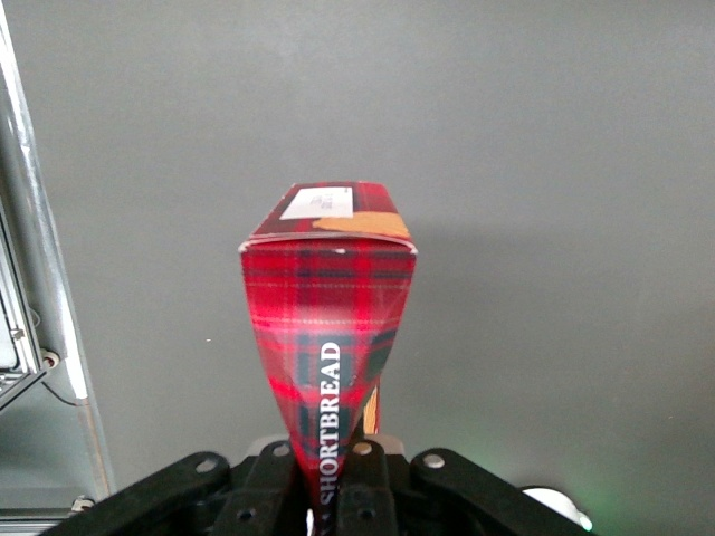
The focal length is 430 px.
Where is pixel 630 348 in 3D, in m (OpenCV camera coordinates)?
(0.384, 0.107, 0.613)

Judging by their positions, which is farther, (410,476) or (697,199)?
(697,199)

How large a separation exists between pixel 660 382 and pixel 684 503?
0.815ft

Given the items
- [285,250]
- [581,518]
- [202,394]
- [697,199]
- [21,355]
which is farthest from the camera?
[21,355]

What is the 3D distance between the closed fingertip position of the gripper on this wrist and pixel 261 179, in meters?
0.416

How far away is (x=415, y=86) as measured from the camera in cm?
49.5

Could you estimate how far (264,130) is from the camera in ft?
1.672

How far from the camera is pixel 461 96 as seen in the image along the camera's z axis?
499 millimetres

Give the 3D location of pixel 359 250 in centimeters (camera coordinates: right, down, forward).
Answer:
(0.0, -0.5, 9.7)

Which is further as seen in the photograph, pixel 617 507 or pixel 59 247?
pixel 617 507

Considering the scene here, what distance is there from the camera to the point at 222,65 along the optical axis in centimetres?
48.6

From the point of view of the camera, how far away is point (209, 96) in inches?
19.56

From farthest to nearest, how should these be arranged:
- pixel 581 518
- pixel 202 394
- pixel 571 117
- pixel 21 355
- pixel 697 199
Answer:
pixel 21 355 → pixel 581 518 → pixel 202 394 → pixel 697 199 → pixel 571 117

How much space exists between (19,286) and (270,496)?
1513 mm

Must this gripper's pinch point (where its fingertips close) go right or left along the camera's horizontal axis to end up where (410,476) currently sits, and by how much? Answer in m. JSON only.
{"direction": "right", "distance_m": 0.025}

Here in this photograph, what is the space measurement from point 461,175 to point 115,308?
1.608 feet

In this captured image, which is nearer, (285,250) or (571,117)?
(285,250)

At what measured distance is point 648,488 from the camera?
0.701m

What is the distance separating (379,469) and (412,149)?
1.509 feet

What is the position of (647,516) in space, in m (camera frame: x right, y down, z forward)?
(0.479, 0.406, 0.721)

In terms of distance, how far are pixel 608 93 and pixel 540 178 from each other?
0.386ft

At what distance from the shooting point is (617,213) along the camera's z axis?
54.7cm

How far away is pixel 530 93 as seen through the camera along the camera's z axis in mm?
498

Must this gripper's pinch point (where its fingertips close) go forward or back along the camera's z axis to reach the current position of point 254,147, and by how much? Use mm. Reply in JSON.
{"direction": "forward", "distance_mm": 353}

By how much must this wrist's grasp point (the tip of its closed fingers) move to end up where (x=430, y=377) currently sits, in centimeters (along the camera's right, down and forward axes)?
(11.3, 9.8, 46.3)

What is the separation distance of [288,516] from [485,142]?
0.499m

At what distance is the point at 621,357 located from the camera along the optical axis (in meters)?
0.618
